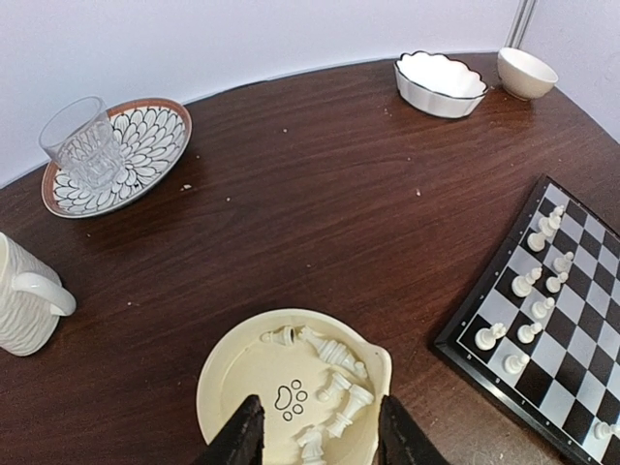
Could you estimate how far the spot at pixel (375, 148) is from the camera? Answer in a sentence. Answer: The camera is 37cm from the spot at pixel (375, 148).
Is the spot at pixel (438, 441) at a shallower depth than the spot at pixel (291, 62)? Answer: yes
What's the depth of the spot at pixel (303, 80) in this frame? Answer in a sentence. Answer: I'd estimate 46cm.
